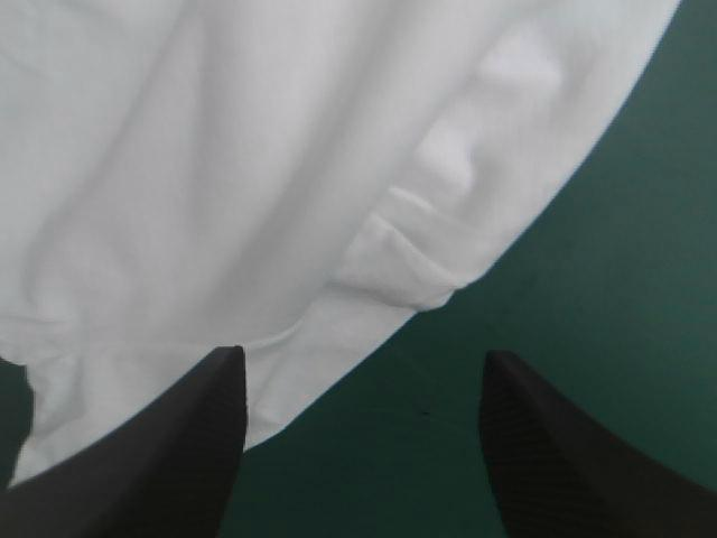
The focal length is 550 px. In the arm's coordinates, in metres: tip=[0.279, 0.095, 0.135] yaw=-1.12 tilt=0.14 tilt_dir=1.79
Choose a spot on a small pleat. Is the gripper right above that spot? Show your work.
Small pleat: pixel (409, 263)
Going straight down, the gripper lands at: (384, 295)
Offset right in the image ≈ 0.007 m
Offset up in the image ≈ 0.013 m
Image right, in the arm's axes = (cos(yaw), sin(yaw)) = (cos(-1.12), sin(-1.12)) = (0.436, -0.900)
Image up, in the arm's axes = (-sin(yaw), cos(yaw)) = (0.900, 0.436)
Move = offset right * image right + offset up * image up = 0.007 * (0.436, -0.900) + 0.013 * (0.900, 0.436) = (0.015, -0.001) m
New position = tip + move = (0.279, 0.095) + (0.015, -0.001) = (0.294, 0.094) m
Distance to move = sqrt(0.015^2 + (-0.001)^2) = 0.015 m
Lined up (within 0.02 m)? 0.015 < 0.02, so yes
